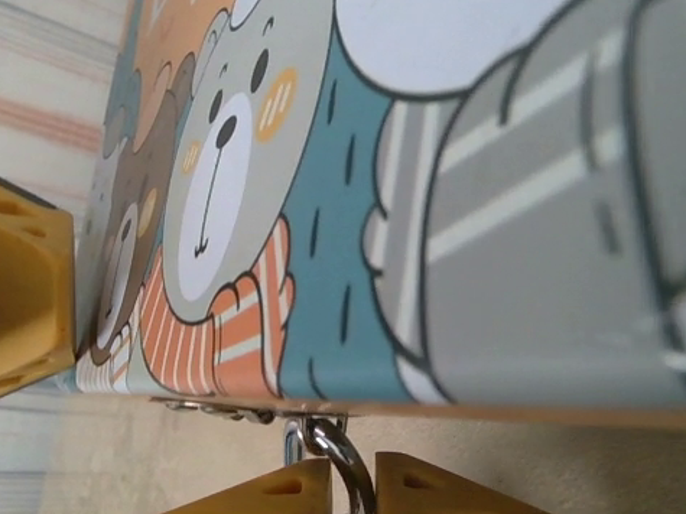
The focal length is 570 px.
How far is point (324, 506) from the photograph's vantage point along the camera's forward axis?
74mm

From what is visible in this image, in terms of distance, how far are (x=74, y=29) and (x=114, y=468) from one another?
54.8 cm

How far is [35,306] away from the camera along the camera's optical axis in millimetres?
91

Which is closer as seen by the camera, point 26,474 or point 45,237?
point 45,237

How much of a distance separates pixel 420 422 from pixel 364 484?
0.048 m

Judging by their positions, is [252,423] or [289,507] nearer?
[289,507]

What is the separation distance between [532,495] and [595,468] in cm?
1.5

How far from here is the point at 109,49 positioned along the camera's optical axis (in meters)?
0.706

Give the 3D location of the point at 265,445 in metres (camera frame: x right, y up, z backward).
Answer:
(-0.027, -0.066, -0.197)

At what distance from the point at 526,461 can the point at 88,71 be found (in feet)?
2.399

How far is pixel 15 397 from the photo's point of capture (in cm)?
65.6

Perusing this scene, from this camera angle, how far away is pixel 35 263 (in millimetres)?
90

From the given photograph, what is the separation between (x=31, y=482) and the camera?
66.4 cm

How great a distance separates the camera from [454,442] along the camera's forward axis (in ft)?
0.400

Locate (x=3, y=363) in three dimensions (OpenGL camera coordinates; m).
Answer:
(-0.056, -0.018, -0.094)

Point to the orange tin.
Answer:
(327, 224)

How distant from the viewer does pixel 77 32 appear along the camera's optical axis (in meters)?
0.690

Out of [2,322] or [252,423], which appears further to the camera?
[252,423]
